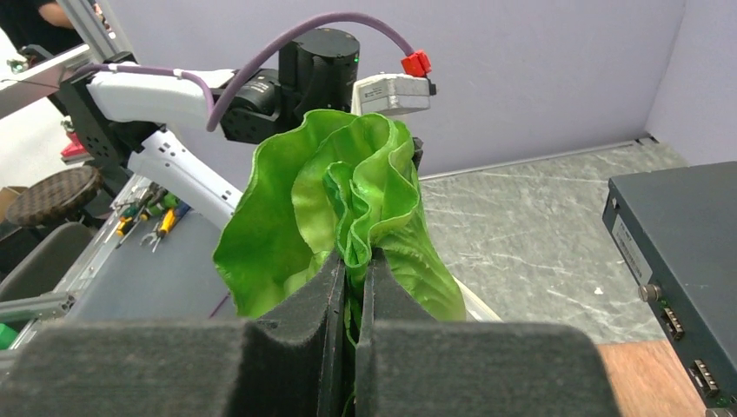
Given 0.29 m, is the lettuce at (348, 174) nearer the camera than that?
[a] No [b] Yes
b
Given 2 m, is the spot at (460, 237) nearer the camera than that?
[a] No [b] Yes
b
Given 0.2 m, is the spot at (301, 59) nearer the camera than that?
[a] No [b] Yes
a
